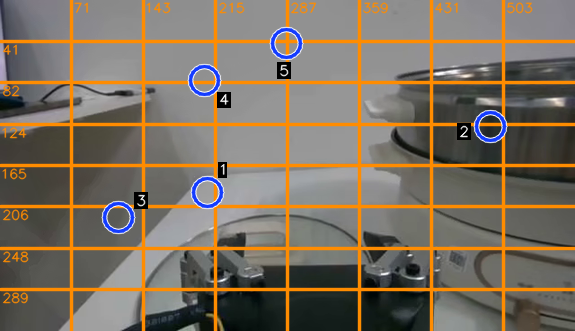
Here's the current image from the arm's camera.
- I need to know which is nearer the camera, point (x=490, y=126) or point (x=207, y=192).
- point (x=490, y=126)
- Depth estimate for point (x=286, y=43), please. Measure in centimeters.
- roughly 63.0 centimetres
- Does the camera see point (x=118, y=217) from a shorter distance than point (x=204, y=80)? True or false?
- false
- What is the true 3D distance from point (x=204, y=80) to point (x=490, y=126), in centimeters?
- roughly 58.8 centimetres
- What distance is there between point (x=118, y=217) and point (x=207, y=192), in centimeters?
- roughly 36.4 centimetres
